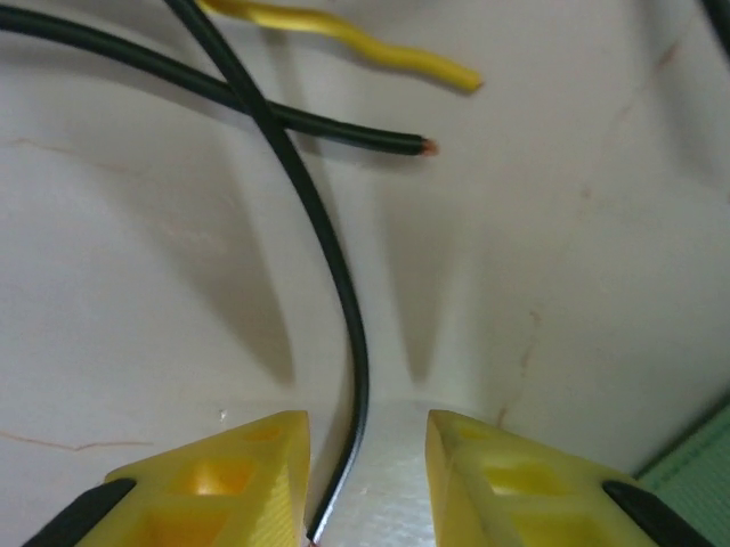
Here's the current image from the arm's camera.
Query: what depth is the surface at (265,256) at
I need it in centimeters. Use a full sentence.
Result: From the viewpoint of this photo, the surface at (265,256) is 8.0 centimeters away.
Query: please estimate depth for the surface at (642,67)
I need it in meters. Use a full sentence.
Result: Seen from the camera, the surface at (642,67) lies at a depth of 0.068 meters.
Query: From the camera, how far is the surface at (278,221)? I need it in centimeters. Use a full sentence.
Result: The depth of the surface at (278,221) is 7.8 centimeters.
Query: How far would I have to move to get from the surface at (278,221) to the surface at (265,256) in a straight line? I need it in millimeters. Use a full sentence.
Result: The Euclidean distance from the surface at (278,221) to the surface at (265,256) measures 7 millimeters.
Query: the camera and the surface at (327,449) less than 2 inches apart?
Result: no
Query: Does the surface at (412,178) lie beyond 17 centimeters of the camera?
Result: no
